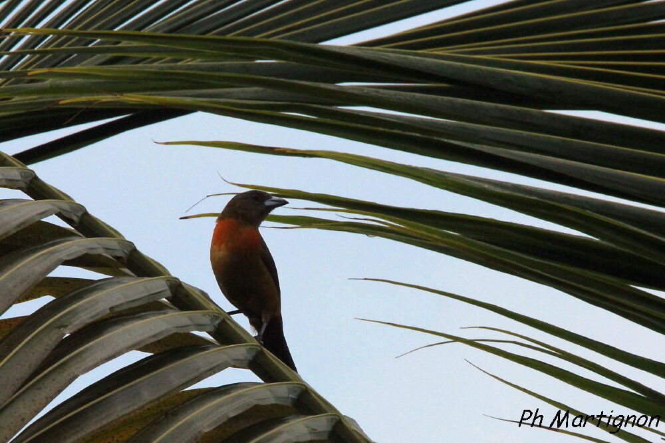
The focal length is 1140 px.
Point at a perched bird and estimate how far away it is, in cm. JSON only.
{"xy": [250, 268], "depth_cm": 101.3}
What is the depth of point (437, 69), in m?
0.50
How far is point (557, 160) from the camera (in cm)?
49.9
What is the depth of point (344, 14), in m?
0.58
